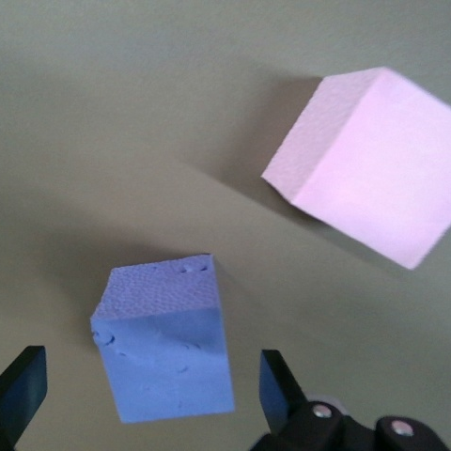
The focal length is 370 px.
Question: From the wrist cam's point of view, where is the pink block at column 375, row 159 relative to the gripper's aim, horizontally and vertically, in meters?
Answer: right 0.087, up 0.091

Question: Check whether the purple block at column 156, row 321 sits less than 0.043m away from the jaw tips. (Y/N)
Answer: Y

Question: what is distance of the pink block at column 375, row 159 to the camera
Report lengths in meters. Just the number.
Answer: 0.140

